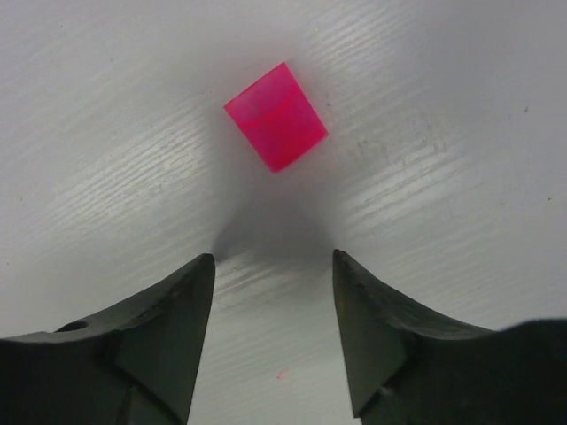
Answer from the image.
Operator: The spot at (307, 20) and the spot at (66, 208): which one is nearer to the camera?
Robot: spot at (307, 20)
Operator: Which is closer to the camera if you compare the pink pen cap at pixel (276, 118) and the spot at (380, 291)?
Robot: spot at (380, 291)
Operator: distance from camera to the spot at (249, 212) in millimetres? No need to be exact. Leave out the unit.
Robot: 150
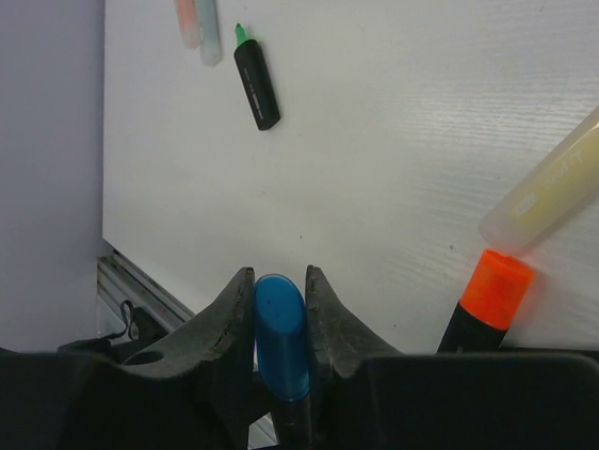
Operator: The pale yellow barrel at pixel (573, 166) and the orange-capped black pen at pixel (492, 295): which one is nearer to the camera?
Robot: pale yellow barrel
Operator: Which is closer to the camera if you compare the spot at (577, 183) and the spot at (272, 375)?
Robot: spot at (272, 375)
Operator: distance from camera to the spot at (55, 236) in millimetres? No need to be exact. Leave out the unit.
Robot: 691
